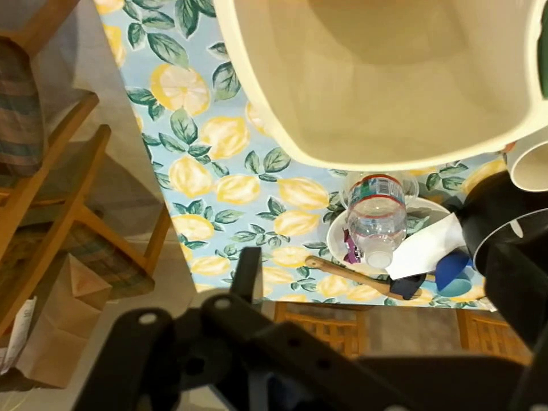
more distant: the spot at pixel column 124, row 231 or the spot at pixel column 254, row 137: the spot at pixel column 124, row 231
the spot at pixel column 166, row 249 depth estimate: 209.7 cm
closer: the spot at pixel column 507, row 379 or the spot at pixel column 116, row 149: the spot at pixel column 507, row 379
direct distance the spot at pixel column 507, row 379–the spot at pixel column 116, row 149: 181.0 cm
range the spot at pixel column 275, row 197 to the spot at pixel column 166, row 249: 151.1 cm
real distance the spot at pixel column 254, row 137 to the spot at pixel column 124, row 231: 173.9 cm
